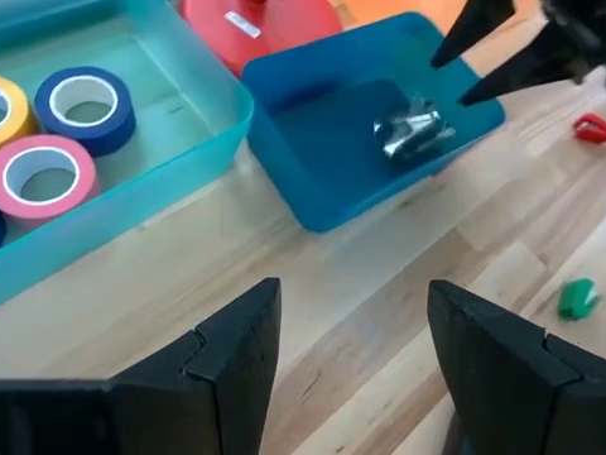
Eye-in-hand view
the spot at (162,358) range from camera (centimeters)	6.5
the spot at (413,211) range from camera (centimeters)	34.8
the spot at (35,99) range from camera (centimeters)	28.3
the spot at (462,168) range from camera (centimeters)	37.9
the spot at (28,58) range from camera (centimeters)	32.1
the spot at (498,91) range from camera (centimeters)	28.2
